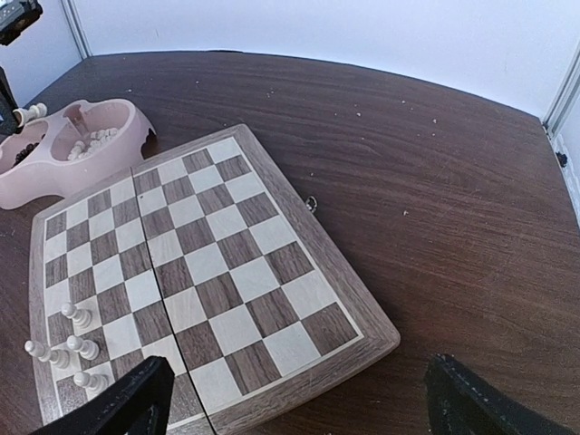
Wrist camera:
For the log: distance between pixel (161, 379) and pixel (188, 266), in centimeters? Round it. around 15 centimeters
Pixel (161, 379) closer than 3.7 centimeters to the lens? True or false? false
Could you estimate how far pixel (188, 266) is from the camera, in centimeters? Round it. around 24 centimeters
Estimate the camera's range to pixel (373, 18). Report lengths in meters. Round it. around 0.45 meters
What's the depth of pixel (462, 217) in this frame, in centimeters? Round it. around 29 centimeters
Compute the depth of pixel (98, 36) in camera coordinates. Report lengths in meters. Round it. around 0.64 meters
